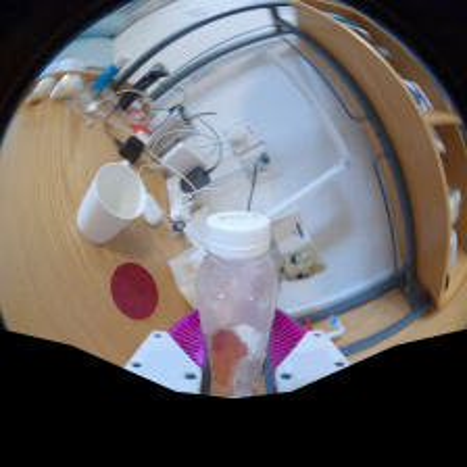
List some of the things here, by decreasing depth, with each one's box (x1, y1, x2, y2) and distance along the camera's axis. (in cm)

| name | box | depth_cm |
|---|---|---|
| black power adapter | [181, 167, 211, 194] | 37.3 |
| white power strip | [167, 175, 194, 221] | 36.3 |
| white computer mouse | [144, 194, 163, 225] | 30.4 |
| black power adapter | [119, 136, 146, 165] | 28.0 |
| dark red round coaster | [110, 263, 158, 319] | 22.8 |
| white mug | [77, 161, 146, 244] | 21.4 |

